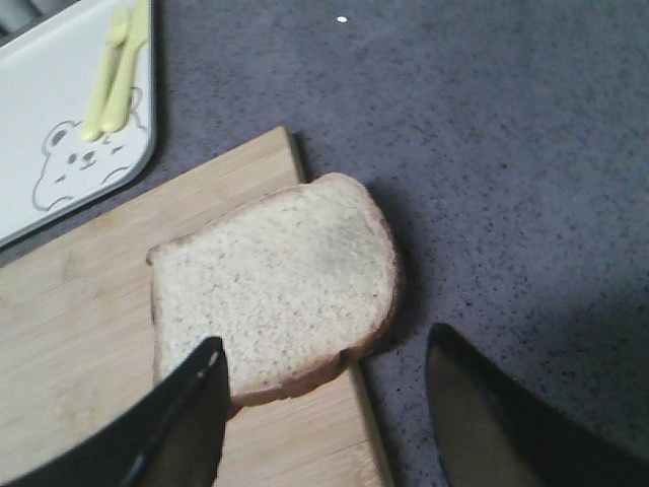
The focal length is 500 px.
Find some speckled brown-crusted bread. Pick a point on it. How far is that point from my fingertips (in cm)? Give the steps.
Where the fingertips would meet: pixel (334, 369), depth ≈ 11.7 cm
Speckled brown-crusted bread: pixel (291, 276), depth ≈ 25.5 cm
Ahead = object depth − fingertip depth = 25.5 − 11.7 = 13.8 cm
Right of the fingertips ≈ -1.8 cm
Down from the fingertips ≈ -0.9 cm
Total distance = √(ahead² + right² + down²) = √(13.8² + (-1.8)² + (-0.9)²) = 13.9 cm
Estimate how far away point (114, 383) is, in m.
0.291
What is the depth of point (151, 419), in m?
0.079
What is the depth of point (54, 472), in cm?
6.6
